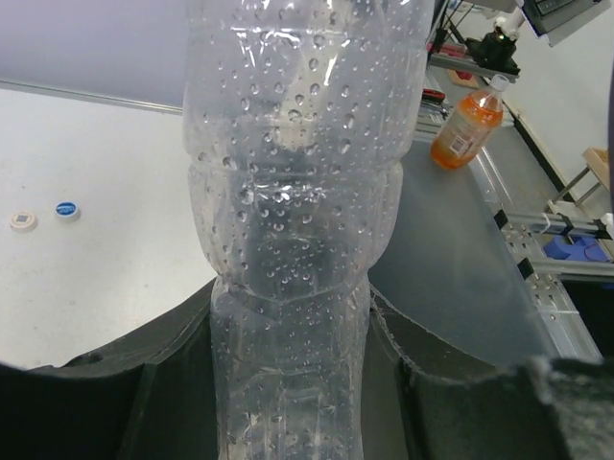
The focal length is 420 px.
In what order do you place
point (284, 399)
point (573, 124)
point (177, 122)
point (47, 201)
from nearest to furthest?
point (284, 399) < point (47, 201) < point (177, 122) < point (573, 124)

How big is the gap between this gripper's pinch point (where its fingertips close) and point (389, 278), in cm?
53.7

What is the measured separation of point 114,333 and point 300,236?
0.48 meters

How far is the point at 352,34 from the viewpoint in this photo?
0.286 feet

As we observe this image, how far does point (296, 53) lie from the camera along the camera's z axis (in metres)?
0.09

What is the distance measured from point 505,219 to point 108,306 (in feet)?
2.35

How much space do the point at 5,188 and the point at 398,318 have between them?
0.66 m

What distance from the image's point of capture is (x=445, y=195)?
0.84 meters

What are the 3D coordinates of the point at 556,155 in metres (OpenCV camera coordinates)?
(1.547, -0.460, 2.548)

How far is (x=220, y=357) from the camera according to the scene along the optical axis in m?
0.11

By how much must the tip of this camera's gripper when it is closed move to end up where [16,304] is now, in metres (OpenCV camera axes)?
(-0.339, 0.069, 0.337)

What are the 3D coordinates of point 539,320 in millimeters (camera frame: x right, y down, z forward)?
(393, 153, 693)

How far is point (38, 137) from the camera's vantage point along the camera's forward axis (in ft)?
2.15

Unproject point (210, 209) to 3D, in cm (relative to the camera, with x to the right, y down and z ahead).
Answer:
(-2.3, -0.5, 9.8)

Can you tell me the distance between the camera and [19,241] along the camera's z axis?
21.19 inches

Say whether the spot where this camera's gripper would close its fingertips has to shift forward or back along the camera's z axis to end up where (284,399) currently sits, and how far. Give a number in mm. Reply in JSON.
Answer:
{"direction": "back", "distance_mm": 39}

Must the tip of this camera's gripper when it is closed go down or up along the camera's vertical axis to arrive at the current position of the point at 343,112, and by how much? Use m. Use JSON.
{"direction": "up", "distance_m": 0.045}

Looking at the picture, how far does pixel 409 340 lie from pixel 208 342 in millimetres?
49

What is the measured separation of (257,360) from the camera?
10.7 cm

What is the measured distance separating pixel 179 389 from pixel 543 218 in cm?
89.5

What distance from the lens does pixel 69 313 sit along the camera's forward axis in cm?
49.6

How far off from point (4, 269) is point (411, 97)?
578 millimetres

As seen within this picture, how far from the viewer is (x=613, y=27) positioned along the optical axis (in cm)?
222.5

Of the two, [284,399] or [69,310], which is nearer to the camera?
[284,399]

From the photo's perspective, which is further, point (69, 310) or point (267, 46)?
point (69, 310)

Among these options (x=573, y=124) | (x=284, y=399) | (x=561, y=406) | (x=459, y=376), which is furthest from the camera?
(x=573, y=124)

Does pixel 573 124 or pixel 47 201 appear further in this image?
pixel 573 124
